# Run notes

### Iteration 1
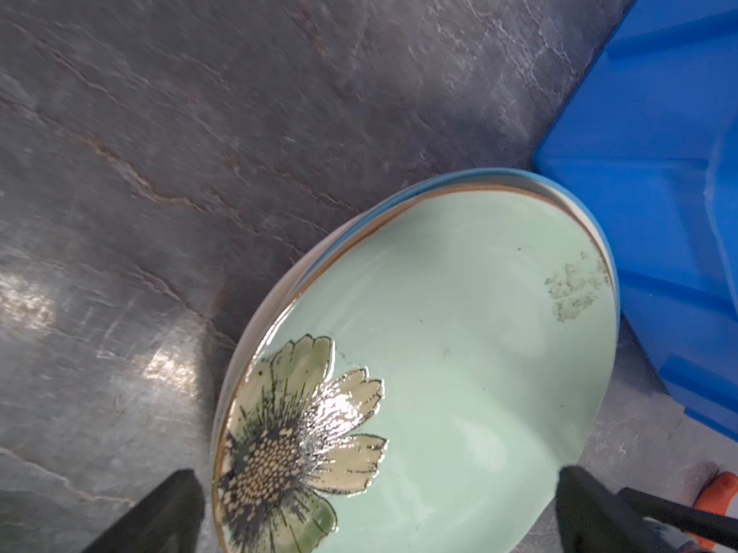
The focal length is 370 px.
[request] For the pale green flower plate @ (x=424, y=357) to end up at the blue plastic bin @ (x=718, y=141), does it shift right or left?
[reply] Right.
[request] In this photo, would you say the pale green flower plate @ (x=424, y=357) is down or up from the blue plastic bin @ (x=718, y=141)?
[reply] Down.

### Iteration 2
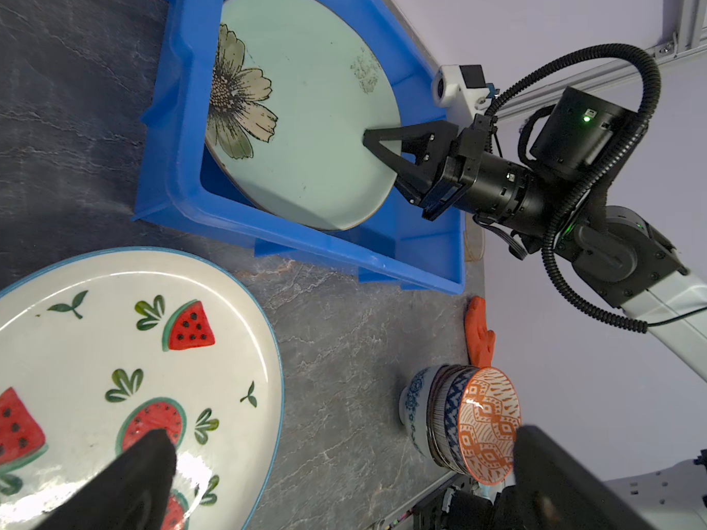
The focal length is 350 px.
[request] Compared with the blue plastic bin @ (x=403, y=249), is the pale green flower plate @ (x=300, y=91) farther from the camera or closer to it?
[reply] Closer.
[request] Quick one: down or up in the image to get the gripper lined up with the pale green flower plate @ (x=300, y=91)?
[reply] Up.
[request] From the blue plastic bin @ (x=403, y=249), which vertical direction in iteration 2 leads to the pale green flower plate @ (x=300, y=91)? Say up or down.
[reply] Up.
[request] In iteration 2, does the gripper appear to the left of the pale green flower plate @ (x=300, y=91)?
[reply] No.
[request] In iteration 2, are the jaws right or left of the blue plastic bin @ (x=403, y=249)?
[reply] Left.
